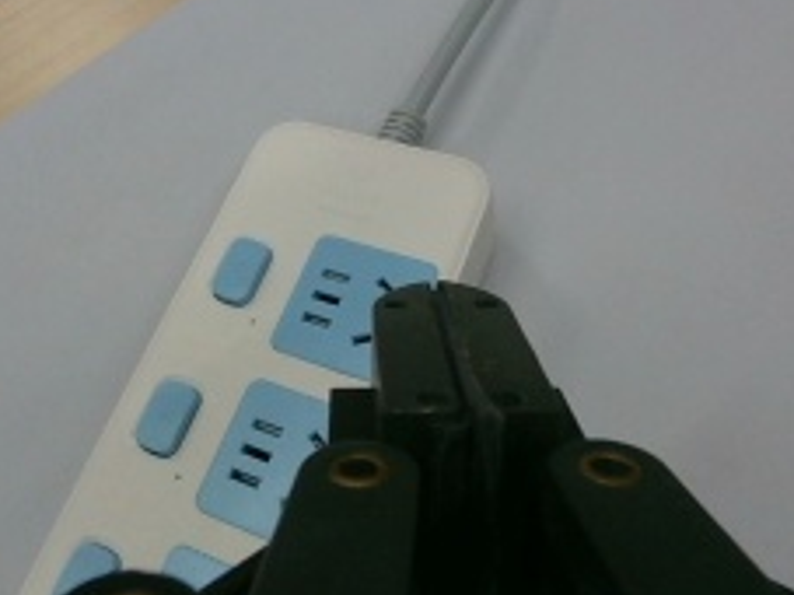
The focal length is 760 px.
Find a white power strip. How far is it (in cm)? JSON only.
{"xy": [355, 215], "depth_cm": 20.4}
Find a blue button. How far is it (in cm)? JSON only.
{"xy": [169, 407], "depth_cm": 18.8}
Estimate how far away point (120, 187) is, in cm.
26.3
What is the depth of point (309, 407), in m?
0.183
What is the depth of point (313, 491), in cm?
6.9
